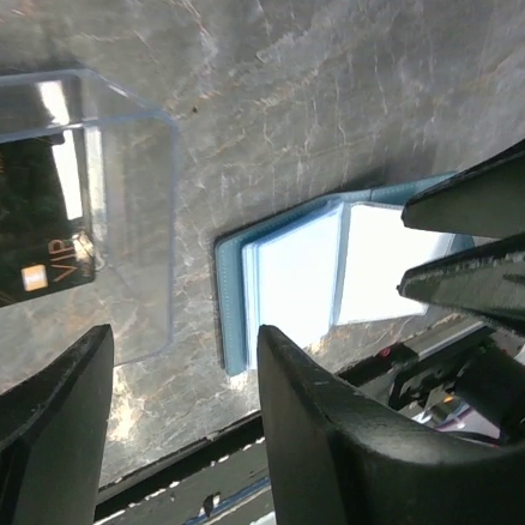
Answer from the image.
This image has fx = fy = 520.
Seen in this image, does the gripper lie right or left of the black card?
A. right
B. left
-> A. right
Does pushing the gripper 1 inch ahead make its fingertips overshoot the black card?
A. Yes
B. No
-> B. No
